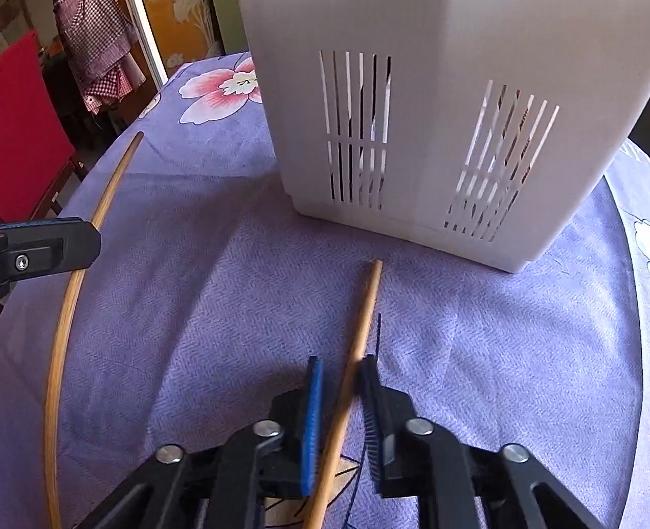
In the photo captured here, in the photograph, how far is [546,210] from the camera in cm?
10.0

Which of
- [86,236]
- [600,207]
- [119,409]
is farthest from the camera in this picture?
[600,207]

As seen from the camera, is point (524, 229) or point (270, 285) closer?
point (524, 229)

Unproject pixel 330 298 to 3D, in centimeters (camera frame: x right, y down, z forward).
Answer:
(0.2, 1.6, 14.4)

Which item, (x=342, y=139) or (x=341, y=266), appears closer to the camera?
(x=342, y=139)

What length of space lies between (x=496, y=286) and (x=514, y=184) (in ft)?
0.197

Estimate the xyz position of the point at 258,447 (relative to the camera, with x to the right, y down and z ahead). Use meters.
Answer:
(-0.017, 0.046, 0.069)

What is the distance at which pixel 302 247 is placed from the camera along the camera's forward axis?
16.0 cm

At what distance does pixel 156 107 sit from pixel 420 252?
0.322 metres

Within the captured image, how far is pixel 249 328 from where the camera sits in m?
0.140

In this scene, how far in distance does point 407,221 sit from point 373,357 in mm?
65

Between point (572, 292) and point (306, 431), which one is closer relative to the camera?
point (306, 431)

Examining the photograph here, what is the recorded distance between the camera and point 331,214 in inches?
6.36

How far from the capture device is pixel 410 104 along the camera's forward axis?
0.091 meters

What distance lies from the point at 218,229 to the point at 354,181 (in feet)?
0.275

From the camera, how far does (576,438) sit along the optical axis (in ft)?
0.310

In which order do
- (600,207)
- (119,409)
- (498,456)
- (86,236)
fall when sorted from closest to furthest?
(498,456) < (86,236) < (119,409) < (600,207)

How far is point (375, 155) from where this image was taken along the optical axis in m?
0.117

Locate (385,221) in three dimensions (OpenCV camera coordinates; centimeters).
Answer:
(2.9, -2.1, 14.9)

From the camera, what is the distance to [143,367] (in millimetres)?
131

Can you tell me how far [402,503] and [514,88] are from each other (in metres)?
0.149

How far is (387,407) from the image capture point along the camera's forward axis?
0.281 feet

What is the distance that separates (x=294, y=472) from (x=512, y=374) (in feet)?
0.346
